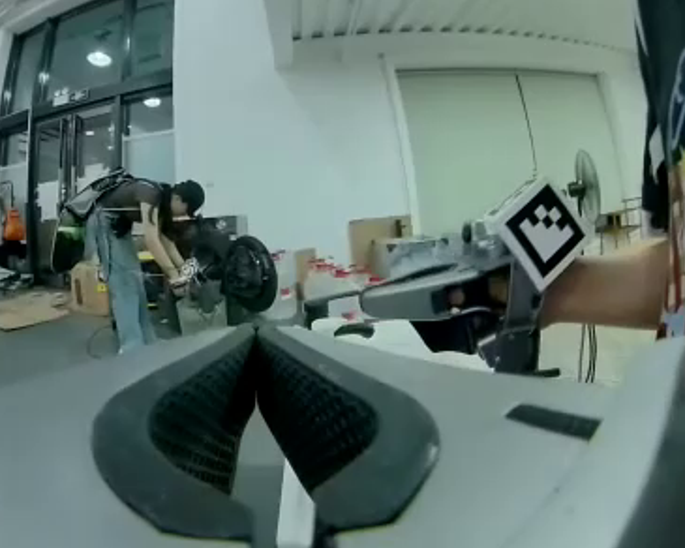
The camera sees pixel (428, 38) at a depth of 2.5 meters.
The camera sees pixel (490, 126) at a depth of 3.0 meters.
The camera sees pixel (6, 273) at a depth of 2.3 meters.
